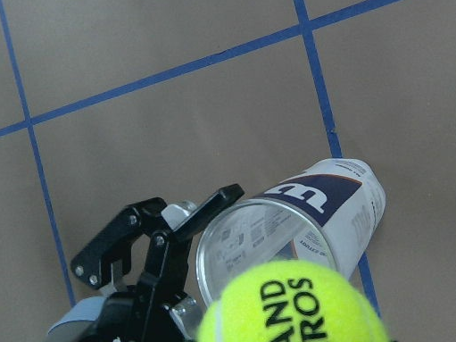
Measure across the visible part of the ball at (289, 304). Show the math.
Physical span ≈ 5.2 cm
Endpoints: (211, 304), (369, 304)
Span in pixels = 369 - 211 = 158 px
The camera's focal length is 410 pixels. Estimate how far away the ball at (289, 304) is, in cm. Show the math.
Depth = focal length * physical span / span in pixels = 410 * 5.2 / 158 = 13.5 cm
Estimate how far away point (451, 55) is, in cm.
34.5
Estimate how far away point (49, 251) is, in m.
0.552
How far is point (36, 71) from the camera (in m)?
0.530
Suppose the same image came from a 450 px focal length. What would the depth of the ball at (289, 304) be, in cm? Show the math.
Depth = focal length * physical span / span in pixels = 450 * 5.2 / 158 = 14.8 cm
